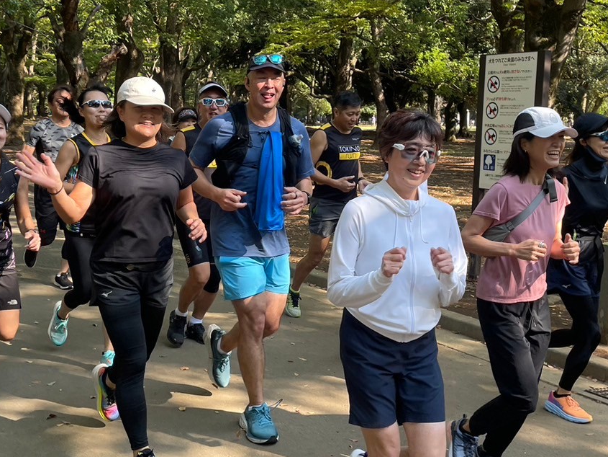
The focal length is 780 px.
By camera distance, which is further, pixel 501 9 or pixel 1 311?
pixel 501 9

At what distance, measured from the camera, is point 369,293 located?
2938 millimetres

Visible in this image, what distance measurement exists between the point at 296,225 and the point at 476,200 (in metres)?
4.11

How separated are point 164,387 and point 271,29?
1275cm

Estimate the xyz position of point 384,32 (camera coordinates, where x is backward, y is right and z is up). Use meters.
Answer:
(-22.12, 2.32, 5.64)

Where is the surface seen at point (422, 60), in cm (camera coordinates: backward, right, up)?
(-2205, 339, 482)

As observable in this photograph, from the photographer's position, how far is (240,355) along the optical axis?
440 cm

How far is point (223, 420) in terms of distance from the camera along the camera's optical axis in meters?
4.72

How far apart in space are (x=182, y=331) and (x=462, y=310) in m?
2.67

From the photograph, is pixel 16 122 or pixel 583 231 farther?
pixel 16 122

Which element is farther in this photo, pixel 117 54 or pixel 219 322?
pixel 117 54

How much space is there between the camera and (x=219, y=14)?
2111cm

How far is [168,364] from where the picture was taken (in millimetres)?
5688

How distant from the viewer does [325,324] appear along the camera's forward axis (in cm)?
693

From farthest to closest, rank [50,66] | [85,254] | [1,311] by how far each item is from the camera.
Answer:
[50,66], [85,254], [1,311]

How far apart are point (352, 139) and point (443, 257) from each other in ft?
14.2

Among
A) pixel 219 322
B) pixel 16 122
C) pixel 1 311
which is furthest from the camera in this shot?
pixel 16 122

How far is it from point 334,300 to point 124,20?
2052cm

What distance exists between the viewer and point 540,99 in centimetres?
735

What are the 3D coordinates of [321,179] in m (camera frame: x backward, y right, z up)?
(-6.78, 0.15, 0.43)

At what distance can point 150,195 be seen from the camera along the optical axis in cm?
384

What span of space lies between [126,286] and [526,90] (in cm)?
501

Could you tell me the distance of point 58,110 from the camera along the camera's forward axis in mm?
6748
